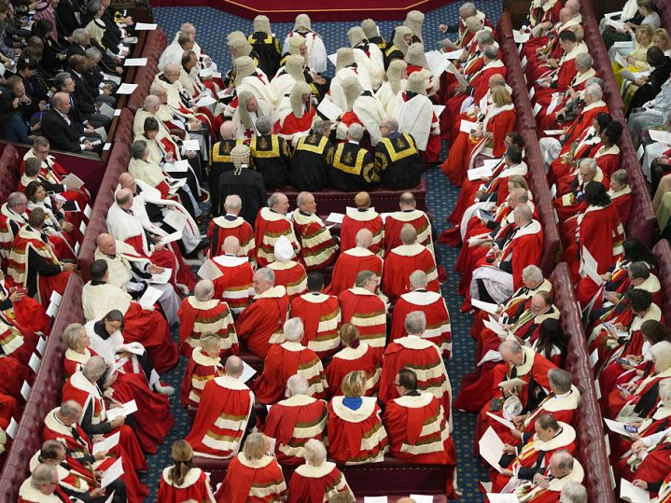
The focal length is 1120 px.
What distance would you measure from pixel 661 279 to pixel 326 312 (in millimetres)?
3223

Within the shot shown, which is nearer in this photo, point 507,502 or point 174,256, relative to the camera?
point 507,502

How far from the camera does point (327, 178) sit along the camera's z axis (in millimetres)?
13049

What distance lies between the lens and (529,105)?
13.6 m

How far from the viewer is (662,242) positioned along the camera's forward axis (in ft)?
35.8

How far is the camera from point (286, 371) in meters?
10.2

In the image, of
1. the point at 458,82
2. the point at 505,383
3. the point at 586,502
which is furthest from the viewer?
the point at 458,82

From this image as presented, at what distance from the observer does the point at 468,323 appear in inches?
477

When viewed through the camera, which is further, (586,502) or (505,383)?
(505,383)

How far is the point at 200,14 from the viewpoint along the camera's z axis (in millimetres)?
17983

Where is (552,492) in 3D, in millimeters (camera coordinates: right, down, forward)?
(1687, 1868, 8674)

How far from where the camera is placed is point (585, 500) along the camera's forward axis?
27.1 feet

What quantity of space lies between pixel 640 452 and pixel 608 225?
3126mm

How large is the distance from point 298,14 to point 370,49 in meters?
3.19

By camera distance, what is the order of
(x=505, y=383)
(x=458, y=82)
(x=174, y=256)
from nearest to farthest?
(x=505, y=383) → (x=174, y=256) → (x=458, y=82)

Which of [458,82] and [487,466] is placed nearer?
[487,466]

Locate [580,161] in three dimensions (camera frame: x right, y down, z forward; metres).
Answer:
(2.72, -1.00, 12.43)

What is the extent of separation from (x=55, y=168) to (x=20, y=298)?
220cm

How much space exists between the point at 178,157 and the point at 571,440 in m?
6.43

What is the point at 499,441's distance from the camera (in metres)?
9.77

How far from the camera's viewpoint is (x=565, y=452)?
340 inches

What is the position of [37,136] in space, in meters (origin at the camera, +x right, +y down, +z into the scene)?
(-3.41, -1.31, 12.87)

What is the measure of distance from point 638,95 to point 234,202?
5.41m
